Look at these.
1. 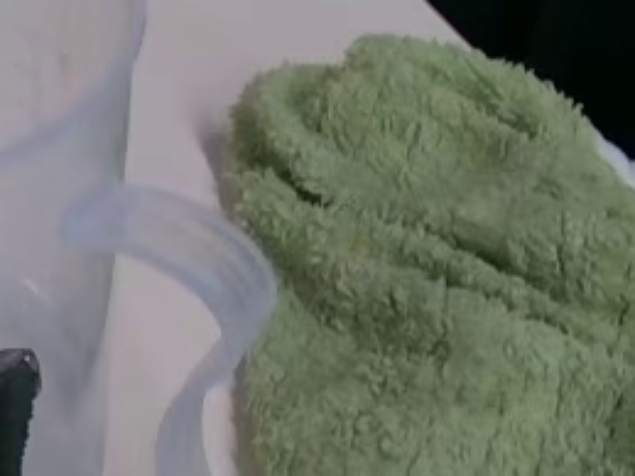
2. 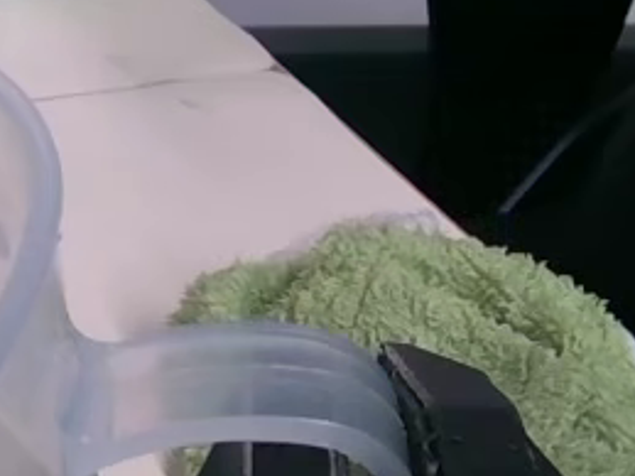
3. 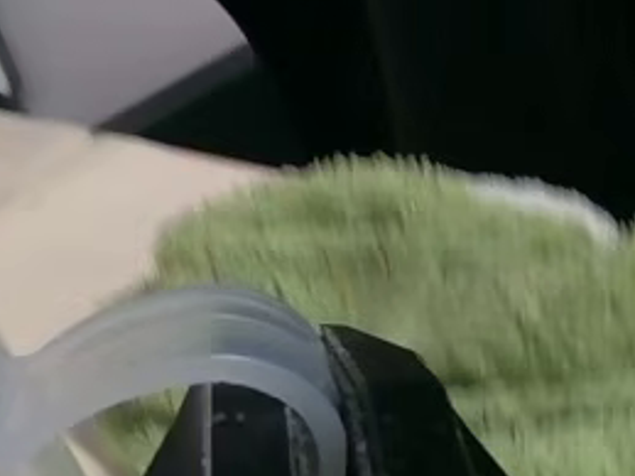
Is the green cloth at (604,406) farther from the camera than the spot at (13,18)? Nope
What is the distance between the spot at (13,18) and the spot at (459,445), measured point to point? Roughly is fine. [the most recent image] About 889 millimetres.
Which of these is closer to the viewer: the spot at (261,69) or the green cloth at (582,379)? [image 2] The green cloth at (582,379) is closest.
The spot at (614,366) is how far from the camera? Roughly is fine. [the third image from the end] The spot at (614,366) sits about 206 millimetres away.
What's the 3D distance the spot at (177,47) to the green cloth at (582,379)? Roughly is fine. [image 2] Somewhere around 244 millimetres.
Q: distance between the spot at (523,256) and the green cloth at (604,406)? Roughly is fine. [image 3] Best guess: 35 millimetres.
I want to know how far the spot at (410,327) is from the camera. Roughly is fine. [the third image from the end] About 212 millimetres from the camera.
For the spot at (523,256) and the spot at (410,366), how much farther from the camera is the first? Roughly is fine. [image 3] Around 72 millimetres, I think.
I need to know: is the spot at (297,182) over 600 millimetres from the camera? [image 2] Nope
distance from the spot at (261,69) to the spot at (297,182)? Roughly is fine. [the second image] Close to 81 millimetres.
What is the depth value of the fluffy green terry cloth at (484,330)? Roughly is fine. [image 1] That's 205 millimetres.
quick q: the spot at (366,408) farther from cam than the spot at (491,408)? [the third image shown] Nope
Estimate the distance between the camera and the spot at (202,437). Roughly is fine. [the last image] Looks like 71 millimetres.
